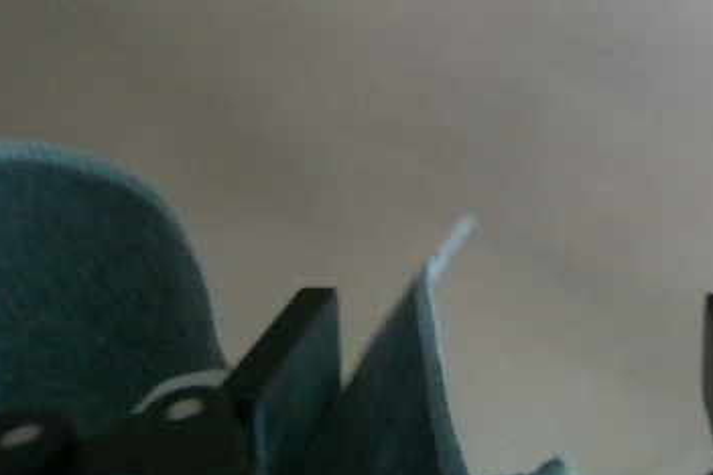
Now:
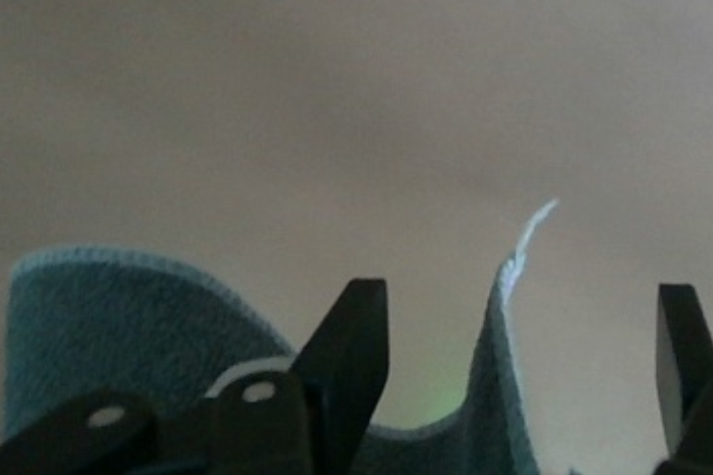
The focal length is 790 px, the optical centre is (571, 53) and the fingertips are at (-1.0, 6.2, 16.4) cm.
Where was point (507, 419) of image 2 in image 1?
[431, 417]
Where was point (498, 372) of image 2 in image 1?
[422, 377]
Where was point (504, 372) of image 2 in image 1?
[430, 379]
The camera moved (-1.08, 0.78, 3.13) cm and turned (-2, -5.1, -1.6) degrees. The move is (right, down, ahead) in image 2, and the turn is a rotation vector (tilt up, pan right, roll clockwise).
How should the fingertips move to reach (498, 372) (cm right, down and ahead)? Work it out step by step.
Same point in image 1: (422, 377)
Lens distortion: too large to triangulate
Estimated depth ≈ 15.1 cm
Right of the camera = (x - centre x) × depth / focal length = (498 - 571) × 15.1 / 790 = -1.4 cm
Down from the camera = (y - centre y) × depth / focal length = (372 - 53) × 15.1 / 790 = 6.1 cm
Offset = (right, down, depth) - fingertips = (-1.4, 6.1, 15.1) - (-1.0, 6.2, 16.4) = (-0.4, -0.1, -1.3) cm
Between the fingers? yes
